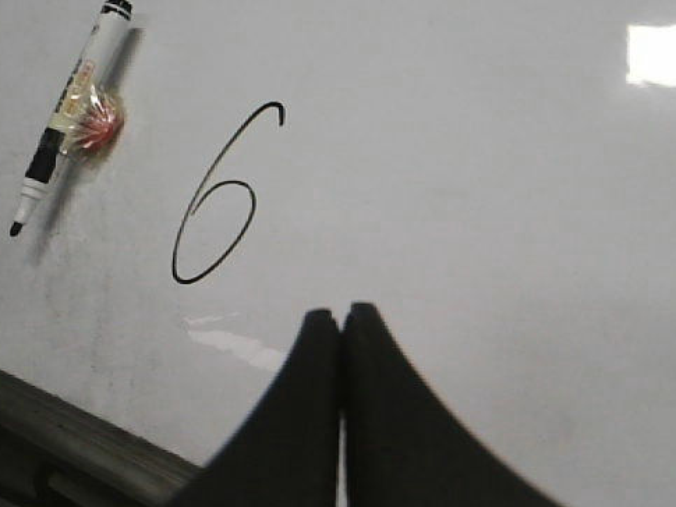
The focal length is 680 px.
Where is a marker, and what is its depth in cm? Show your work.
Position in the image: (102, 49)
Opposite edges: (13, 236), (124, 1)
Span in the image = sqrt((124 - 13)^2 + (236 - 1)^2) = 260 px
Physical span: about 14.0 cm
Distance = focal length * physical span / span in the image = 680 * 14.0 / 260 = 36.6 cm
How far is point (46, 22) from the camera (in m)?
0.448
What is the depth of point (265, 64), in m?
0.342
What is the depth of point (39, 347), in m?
0.351
